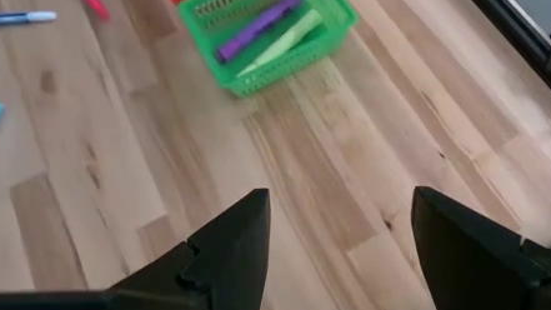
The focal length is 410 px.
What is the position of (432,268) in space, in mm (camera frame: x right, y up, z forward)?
(36, -26, 90)

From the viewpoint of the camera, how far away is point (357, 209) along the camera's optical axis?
1.256 feet

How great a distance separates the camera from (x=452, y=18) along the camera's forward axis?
44.1 cm

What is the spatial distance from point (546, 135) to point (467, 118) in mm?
79

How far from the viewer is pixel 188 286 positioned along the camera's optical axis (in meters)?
0.061

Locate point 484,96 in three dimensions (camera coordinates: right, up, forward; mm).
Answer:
(220, 61, 406)

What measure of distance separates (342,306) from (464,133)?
0.207m

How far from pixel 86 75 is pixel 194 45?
0.123m

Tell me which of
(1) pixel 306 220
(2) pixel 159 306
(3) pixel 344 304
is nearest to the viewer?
(2) pixel 159 306

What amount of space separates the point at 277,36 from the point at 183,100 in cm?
12.6

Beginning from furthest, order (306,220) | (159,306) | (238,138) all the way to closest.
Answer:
1. (238,138)
2. (306,220)
3. (159,306)

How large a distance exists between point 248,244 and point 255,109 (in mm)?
353

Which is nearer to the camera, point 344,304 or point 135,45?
point 344,304

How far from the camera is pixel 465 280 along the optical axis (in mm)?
76

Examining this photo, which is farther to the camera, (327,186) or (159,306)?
(327,186)

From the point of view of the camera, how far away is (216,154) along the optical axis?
41.5 centimetres

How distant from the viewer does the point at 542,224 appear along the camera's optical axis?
360 millimetres

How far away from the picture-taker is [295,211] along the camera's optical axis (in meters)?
0.388

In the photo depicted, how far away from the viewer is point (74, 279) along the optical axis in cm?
38.8

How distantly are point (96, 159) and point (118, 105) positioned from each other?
0.062 m

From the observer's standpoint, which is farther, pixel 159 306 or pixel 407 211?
pixel 407 211

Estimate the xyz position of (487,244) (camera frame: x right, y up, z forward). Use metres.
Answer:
(0.038, -0.016, 0.070)

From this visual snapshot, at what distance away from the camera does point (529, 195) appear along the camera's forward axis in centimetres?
37.0
